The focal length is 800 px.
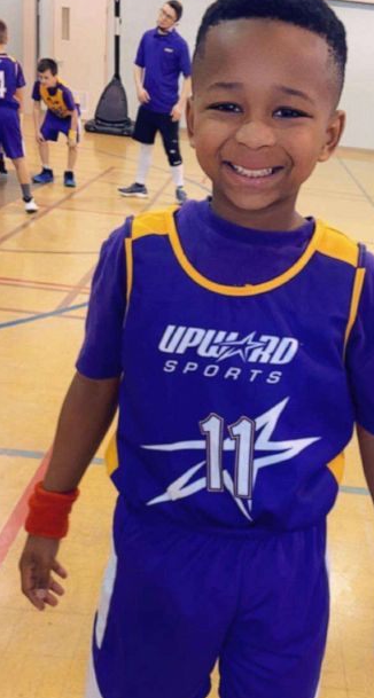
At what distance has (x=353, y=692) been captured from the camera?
2.02 metres

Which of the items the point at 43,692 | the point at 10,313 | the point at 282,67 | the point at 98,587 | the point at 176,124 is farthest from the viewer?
the point at 176,124

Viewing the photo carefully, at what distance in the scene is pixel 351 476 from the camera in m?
3.18

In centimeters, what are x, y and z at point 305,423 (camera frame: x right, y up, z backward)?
(17, -11, -116)

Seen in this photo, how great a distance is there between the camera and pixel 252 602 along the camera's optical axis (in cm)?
118

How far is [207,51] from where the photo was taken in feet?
3.67

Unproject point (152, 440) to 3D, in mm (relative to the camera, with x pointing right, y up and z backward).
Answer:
(-52, -137, -1192)

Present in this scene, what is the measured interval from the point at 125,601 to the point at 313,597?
30 cm

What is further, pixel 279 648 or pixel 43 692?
pixel 43 692

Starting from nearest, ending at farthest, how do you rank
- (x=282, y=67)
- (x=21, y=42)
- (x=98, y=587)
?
(x=282, y=67)
(x=98, y=587)
(x=21, y=42)

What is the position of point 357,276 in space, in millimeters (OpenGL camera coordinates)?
(240, 101, -1133)

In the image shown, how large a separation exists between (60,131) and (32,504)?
7.81 meters

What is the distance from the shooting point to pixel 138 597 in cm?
124

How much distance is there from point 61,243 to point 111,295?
5.36 meters

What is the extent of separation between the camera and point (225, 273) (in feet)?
3.72

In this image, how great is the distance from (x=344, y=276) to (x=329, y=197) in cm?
889

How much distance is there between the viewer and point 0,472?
2.99 m

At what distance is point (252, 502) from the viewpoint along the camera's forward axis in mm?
1159

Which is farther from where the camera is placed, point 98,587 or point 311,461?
point 98,587

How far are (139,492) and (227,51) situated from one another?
64 cm

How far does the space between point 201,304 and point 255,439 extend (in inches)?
8.2

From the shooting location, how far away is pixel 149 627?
1.23 meters

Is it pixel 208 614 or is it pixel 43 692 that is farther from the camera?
pixel 43 692
